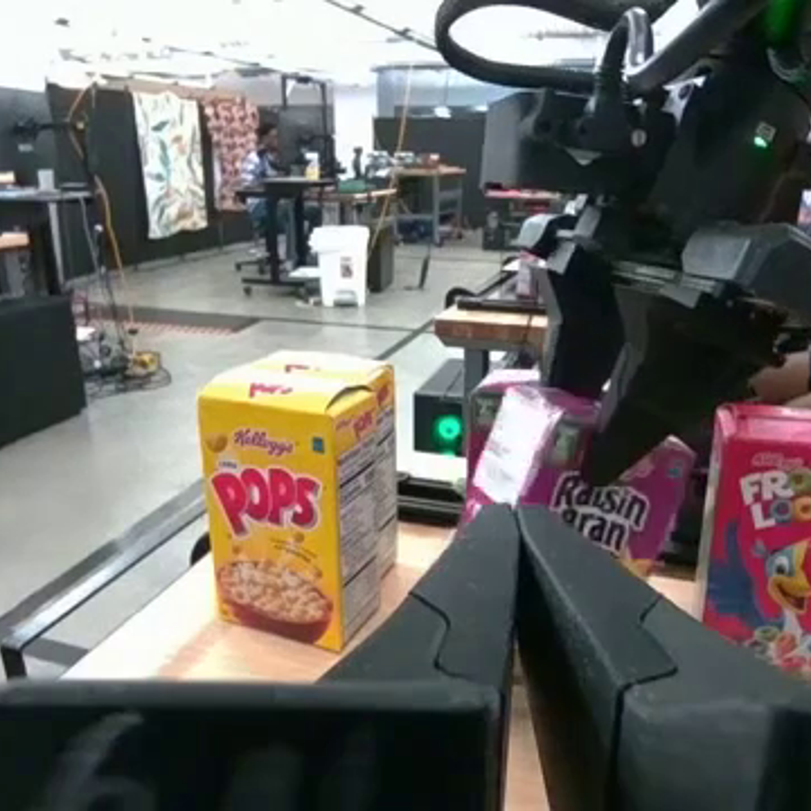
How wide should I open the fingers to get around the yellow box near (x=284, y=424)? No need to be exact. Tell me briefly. 81 mm
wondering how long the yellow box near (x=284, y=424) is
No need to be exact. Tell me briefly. Looks like 131 mm.
